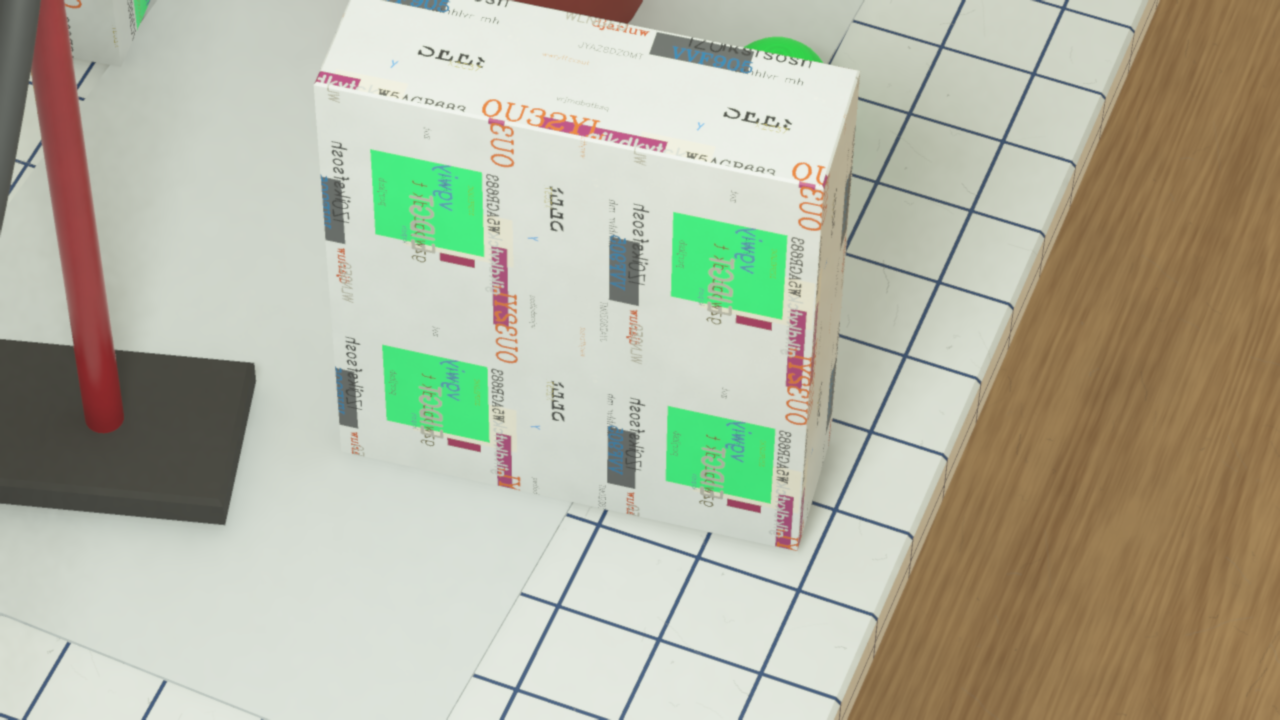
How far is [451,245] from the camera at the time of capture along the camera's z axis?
1371mm

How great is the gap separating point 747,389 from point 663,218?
86 mm

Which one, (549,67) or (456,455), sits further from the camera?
(456,455)

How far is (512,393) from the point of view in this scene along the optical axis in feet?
4.68

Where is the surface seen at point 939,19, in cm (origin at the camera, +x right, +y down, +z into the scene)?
(12.0, -13.6, 162.1)

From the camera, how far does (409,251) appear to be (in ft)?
4.53

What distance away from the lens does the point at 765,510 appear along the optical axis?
56.72 inches

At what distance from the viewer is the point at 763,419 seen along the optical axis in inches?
55.13

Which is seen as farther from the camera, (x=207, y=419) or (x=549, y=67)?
(x=207, y=419)

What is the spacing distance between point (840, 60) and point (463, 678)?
32.8cm

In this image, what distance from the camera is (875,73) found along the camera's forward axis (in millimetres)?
1603

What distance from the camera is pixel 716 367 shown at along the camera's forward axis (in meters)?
1.39

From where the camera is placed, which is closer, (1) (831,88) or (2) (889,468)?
(1) (831,88)

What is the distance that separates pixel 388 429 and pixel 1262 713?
3.054 feet

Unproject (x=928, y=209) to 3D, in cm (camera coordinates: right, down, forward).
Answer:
(11.1, -5.8, 155.9)

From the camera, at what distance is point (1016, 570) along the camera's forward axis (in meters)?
2.32

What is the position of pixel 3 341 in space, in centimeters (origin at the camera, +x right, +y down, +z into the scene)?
(-23.4, -0.7, 149.2)

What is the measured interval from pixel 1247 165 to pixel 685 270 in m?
1.23

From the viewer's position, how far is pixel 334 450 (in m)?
1.48

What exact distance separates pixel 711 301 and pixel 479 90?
10.8 cm

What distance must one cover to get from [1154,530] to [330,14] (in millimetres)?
872
